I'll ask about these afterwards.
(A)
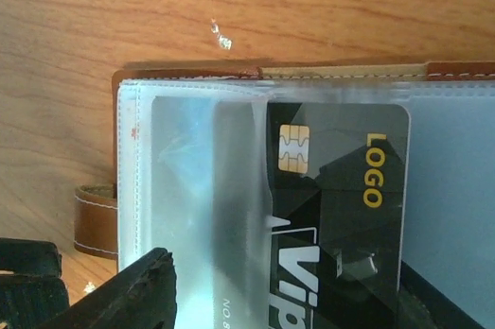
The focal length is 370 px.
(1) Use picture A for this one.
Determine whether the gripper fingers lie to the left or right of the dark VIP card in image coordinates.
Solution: left
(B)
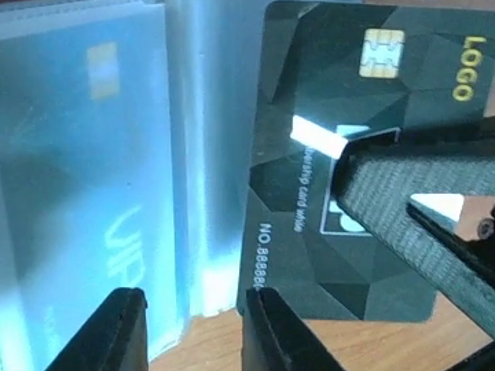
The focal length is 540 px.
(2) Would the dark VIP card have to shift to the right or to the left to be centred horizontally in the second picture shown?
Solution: left
